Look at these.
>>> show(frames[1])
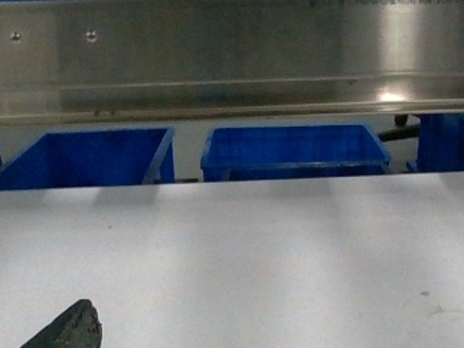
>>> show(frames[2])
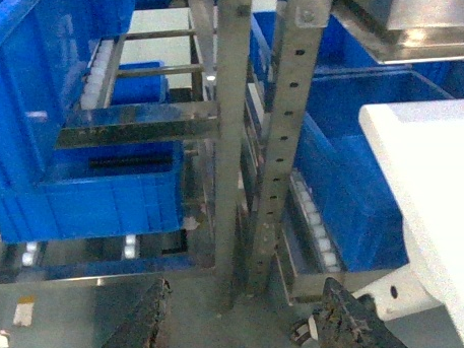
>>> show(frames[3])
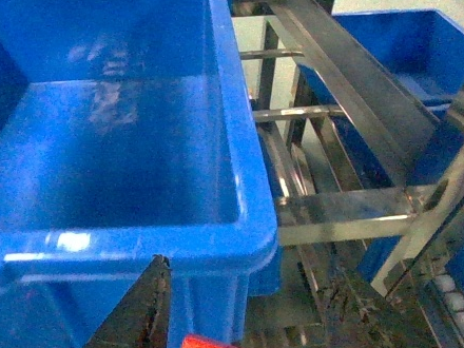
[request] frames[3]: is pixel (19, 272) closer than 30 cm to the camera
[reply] yes
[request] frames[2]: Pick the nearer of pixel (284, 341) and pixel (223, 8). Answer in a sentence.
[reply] That would be pixel (223, 8).
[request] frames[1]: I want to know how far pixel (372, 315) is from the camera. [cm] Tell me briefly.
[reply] Approximately 39.0 cm.
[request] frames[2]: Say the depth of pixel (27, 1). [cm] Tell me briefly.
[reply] Close to 38.4 cm.
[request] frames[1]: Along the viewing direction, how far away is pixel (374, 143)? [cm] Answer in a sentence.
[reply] That's 137.1 cm.
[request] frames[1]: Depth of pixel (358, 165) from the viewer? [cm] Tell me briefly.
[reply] Looks like 124.1 cm.
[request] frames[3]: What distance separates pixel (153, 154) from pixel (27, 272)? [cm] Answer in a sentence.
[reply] It comes to 33.4 cm.
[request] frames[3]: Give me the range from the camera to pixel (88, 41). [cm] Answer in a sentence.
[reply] It's roughly 58.6 cm from the lens.
